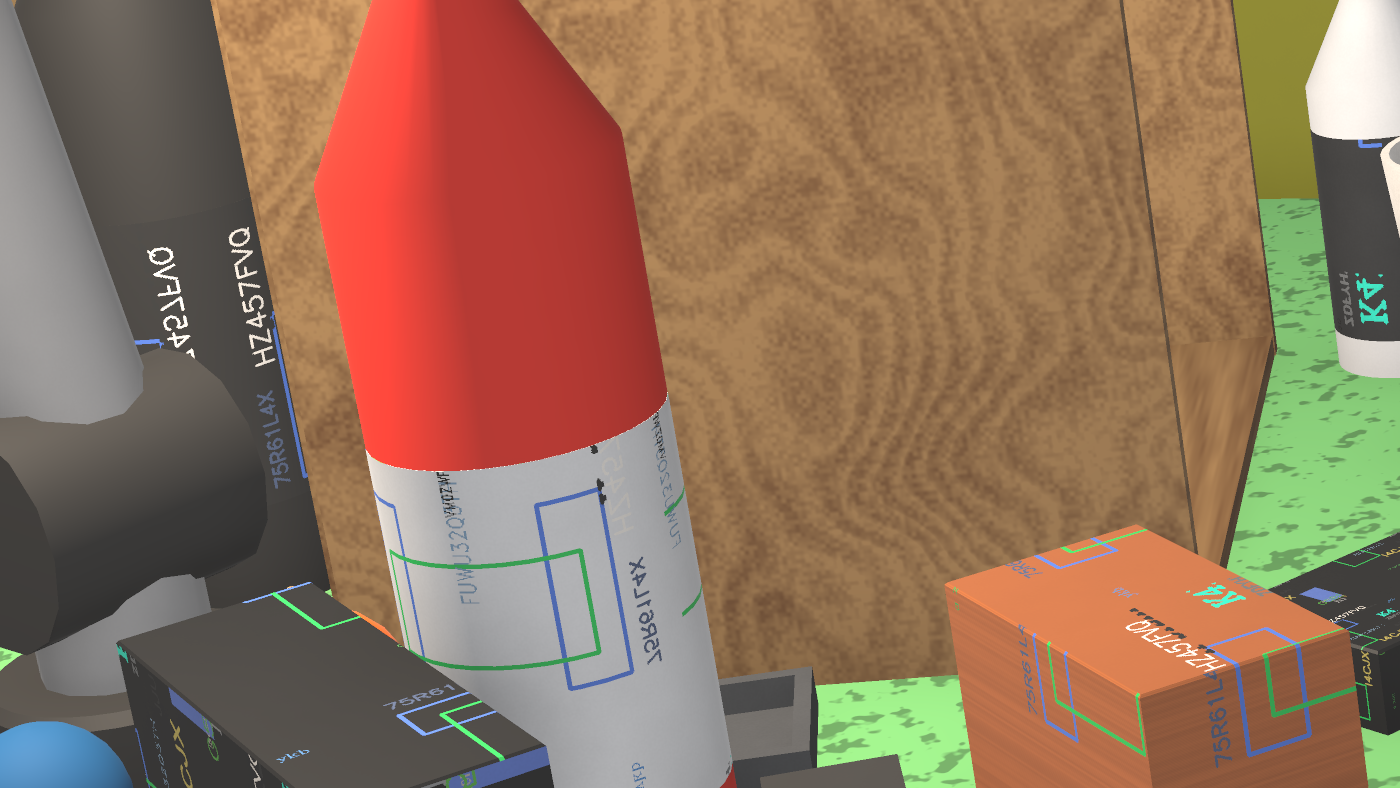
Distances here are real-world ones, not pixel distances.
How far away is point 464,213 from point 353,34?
227 mm

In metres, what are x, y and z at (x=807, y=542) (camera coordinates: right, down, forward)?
(0.035, 0.049, 1.319)

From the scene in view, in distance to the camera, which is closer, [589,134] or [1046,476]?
[589,134]

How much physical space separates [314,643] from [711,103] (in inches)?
9.08

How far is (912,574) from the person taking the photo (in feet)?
4.314

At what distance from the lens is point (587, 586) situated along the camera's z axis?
1117 mm

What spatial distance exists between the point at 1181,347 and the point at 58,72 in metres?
0.461

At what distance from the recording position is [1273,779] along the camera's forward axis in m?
1.113

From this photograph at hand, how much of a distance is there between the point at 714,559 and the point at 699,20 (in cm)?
18.3

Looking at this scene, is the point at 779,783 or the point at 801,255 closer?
the point at 779,783

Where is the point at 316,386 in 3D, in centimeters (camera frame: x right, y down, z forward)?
(-12.8, -0.3, 133.7)

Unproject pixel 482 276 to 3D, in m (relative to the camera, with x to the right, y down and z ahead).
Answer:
(-0.059, -0.032, 1.088)

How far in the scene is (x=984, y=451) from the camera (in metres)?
1.296

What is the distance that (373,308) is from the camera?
1.104m

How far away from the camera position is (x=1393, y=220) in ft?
4.990

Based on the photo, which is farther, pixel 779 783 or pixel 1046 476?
pixel 1046 476

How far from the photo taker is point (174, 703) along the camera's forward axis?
1.152 m

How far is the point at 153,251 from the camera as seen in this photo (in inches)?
57.37

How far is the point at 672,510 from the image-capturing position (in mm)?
1137

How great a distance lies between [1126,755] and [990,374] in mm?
209

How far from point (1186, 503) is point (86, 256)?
0.371 metres
